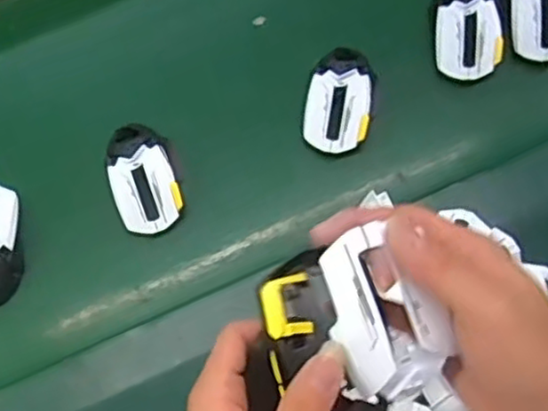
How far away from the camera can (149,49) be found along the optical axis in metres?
0.769

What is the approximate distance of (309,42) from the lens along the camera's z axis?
0.768m

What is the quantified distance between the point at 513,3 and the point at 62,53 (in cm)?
47.3

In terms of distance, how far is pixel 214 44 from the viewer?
76.5cm

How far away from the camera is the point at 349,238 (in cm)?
34.1

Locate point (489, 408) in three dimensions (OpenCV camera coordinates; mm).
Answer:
(104, 100, 341)

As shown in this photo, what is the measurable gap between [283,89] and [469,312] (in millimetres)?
468

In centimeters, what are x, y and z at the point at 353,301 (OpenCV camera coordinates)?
(3.7, 4.7, 33.4)

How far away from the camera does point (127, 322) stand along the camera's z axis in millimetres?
659

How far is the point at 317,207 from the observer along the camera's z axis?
71.1 cm

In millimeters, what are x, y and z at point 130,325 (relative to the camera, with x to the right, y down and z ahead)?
(-140, 117, 659)

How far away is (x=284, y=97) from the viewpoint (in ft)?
2.435

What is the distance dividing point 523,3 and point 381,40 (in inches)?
5.64

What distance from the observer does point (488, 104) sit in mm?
745

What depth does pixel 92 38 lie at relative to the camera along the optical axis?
772mm
